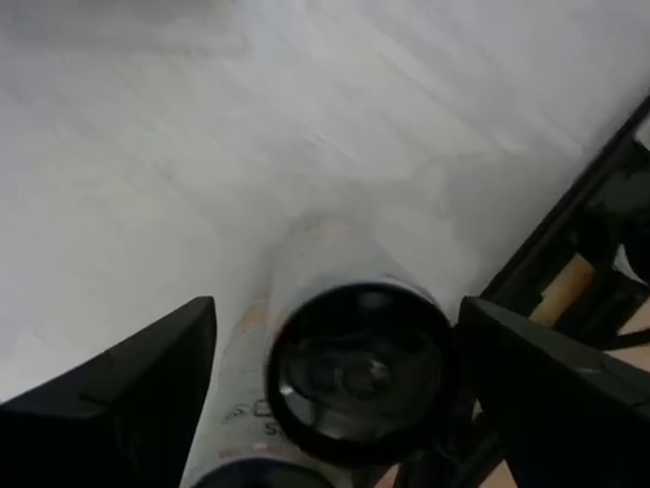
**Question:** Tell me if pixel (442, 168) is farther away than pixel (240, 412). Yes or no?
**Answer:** Yes.

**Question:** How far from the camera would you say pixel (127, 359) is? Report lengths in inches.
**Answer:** About 2.7 inches.

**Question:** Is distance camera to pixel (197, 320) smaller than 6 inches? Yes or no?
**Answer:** Yes.

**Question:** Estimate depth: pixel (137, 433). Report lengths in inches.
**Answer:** About 2.4 inches.

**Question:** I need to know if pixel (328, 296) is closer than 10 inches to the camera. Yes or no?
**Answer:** Yes.

